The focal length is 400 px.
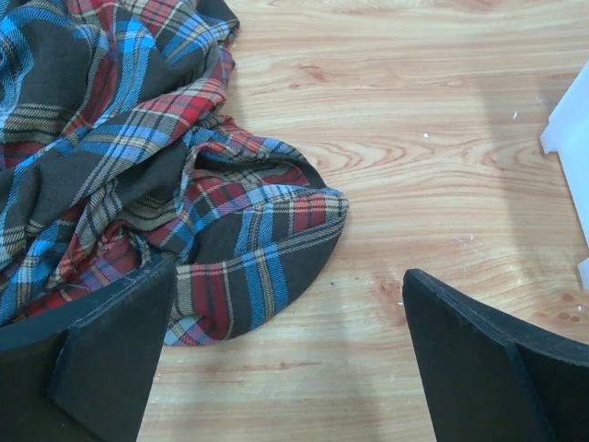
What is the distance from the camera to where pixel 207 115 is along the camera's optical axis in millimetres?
229

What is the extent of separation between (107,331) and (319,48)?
0.284 metres

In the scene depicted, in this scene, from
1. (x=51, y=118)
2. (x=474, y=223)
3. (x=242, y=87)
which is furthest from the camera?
(x=242, y=87)

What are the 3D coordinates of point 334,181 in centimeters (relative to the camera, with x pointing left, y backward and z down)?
(-2.5, -25.5, -2.5)

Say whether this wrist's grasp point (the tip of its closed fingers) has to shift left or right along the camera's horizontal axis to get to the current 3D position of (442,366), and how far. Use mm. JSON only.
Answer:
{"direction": "right", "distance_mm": 43}

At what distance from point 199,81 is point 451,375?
0.666ft

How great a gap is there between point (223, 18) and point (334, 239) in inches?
8.75

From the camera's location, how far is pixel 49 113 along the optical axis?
8.10 inches

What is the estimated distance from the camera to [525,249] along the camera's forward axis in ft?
0.735

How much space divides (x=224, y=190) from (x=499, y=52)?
23.9 centimetres

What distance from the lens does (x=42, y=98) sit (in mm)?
204

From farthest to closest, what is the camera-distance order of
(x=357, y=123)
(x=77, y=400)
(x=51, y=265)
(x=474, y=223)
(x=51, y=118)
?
(x=357, y=123) → (x=474, y=223) → (x=51, y=118) → (x=51, y=265) → (x=77, y=400)

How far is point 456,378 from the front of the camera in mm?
102

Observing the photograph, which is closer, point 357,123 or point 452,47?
point 357,123

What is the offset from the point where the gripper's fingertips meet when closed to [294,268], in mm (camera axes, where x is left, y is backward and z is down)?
(-2, -61, 5)

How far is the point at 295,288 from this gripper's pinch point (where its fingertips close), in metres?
0.065

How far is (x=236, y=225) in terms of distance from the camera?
0.218 metres

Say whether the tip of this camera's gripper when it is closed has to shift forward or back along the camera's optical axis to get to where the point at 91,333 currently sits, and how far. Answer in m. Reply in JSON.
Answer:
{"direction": "back", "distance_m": 0.061}

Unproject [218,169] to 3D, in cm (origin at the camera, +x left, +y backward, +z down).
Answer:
(4.3, -22.6, -2.9)

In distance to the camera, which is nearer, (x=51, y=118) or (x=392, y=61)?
(x=51, y=118)

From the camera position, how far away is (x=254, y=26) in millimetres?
337

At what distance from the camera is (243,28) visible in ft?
1.105

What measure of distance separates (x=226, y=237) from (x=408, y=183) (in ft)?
0.386

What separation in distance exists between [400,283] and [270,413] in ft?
0.316

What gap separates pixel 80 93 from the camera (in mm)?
221

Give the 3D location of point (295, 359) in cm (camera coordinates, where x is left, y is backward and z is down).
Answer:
(-0.1, -20.3, 7.1)
